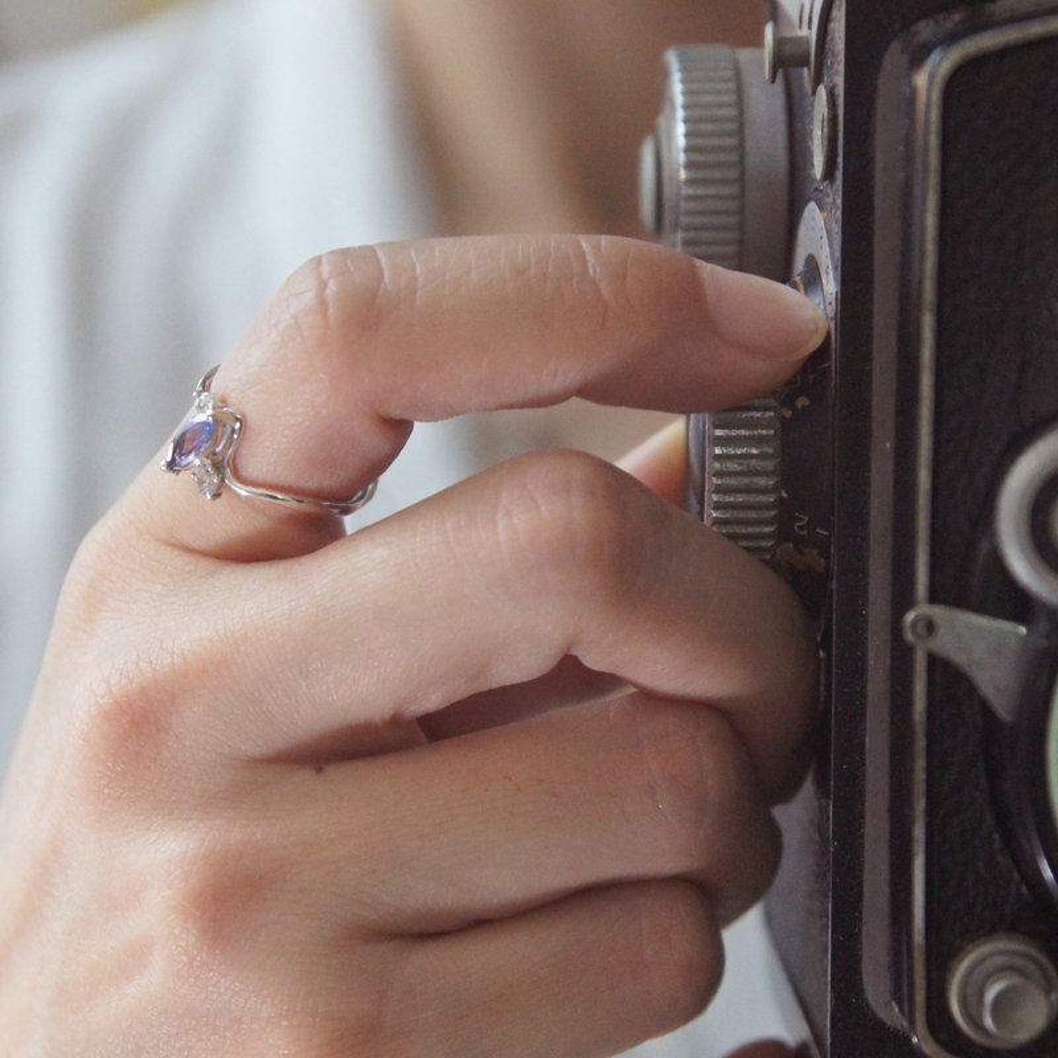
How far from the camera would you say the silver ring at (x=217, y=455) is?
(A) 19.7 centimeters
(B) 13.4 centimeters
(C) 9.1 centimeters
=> (A)
